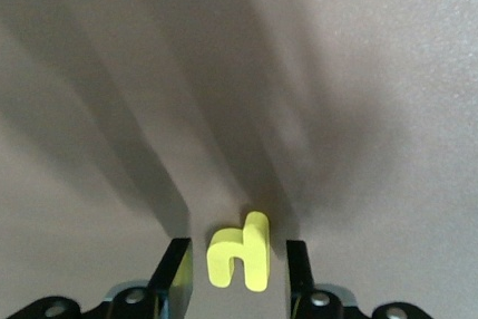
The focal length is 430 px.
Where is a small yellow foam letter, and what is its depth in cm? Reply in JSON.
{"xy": [250, 243], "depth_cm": 15.3}
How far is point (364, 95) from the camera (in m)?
0.130
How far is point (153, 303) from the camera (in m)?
0.114
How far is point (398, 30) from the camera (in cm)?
12.0
